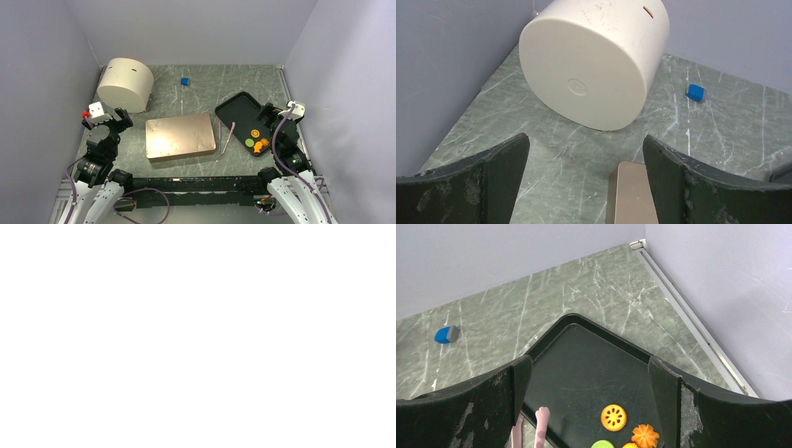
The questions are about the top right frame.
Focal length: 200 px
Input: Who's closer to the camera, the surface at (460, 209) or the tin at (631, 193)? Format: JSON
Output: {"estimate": "surface at (460, 209)"}
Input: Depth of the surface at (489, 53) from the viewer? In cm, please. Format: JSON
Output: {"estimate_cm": 47.8}
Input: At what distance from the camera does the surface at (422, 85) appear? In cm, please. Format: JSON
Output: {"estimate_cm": 32.4}
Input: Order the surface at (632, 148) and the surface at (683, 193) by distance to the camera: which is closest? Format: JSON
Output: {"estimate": "surface at (683, 193)"}
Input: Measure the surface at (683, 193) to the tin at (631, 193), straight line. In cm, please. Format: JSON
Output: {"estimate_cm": 26.8}
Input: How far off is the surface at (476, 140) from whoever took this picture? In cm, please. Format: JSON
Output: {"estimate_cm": 39.4}
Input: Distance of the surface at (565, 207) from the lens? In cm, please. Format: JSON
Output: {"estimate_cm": 36.1}
